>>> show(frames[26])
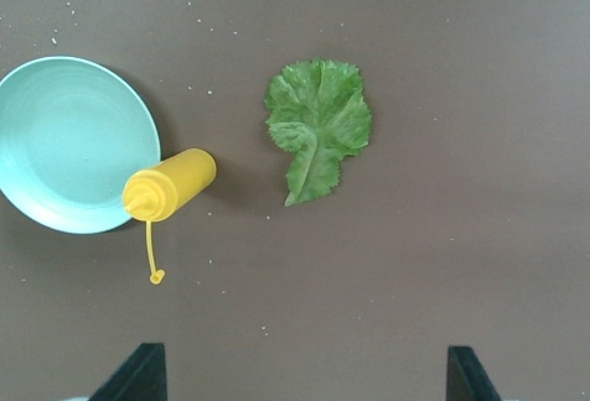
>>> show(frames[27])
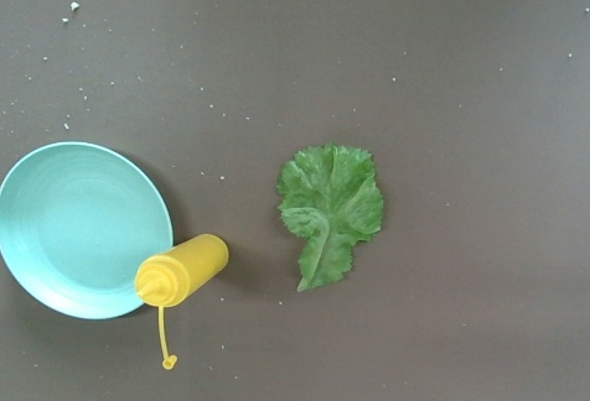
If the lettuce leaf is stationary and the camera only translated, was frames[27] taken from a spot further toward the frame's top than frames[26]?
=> yes
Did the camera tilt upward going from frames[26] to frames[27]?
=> yes
